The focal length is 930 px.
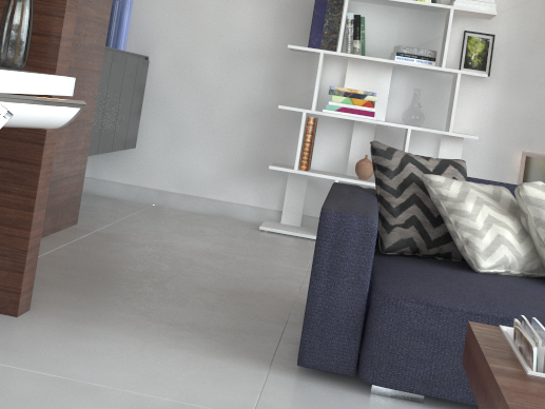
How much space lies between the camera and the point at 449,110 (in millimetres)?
5508

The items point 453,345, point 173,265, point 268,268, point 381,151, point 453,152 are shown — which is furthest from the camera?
point 453,152

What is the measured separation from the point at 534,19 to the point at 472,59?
17.3 inches

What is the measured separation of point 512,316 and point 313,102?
289 cm

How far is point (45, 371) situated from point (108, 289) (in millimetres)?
1006

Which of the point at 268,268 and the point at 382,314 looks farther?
the point at 268,268

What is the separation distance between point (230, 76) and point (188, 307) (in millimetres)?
2598

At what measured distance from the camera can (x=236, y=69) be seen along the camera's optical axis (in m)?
5.74

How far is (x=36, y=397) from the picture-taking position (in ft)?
7.52

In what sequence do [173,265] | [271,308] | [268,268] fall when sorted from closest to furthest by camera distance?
[271,308] < [173,265] < [268,268]

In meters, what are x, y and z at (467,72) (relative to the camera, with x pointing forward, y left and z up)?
(5.30, -1.11, 0.75)

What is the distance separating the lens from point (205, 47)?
18.9 ft

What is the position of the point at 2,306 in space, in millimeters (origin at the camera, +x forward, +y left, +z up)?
(2928, 838, -313)

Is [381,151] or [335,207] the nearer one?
[335,207]

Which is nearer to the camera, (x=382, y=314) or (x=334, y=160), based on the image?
(x=382, y=314)

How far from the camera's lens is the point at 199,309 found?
3.42 m

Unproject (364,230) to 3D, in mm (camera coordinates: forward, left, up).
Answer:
(2750, -265, -72)

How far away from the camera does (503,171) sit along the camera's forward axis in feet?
18.5

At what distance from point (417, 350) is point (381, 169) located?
2.83 ft

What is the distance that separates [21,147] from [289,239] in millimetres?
2682

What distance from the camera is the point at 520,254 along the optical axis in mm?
3223

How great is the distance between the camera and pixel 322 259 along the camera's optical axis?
2.77 meters

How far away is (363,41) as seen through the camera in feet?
17.8
